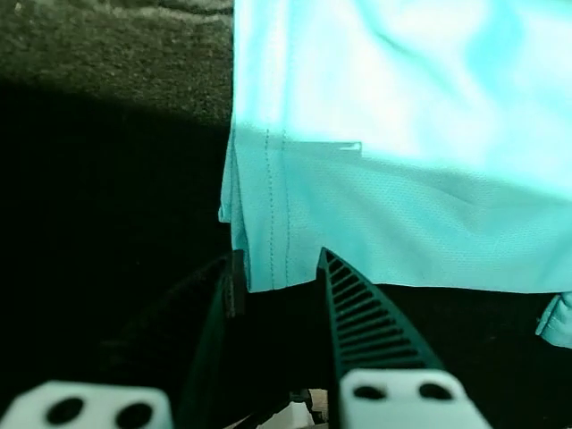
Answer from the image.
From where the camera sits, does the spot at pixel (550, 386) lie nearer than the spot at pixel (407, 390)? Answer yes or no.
No
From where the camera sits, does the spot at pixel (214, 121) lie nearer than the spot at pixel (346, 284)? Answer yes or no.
No
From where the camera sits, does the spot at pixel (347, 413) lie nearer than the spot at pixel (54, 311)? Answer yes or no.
Yes
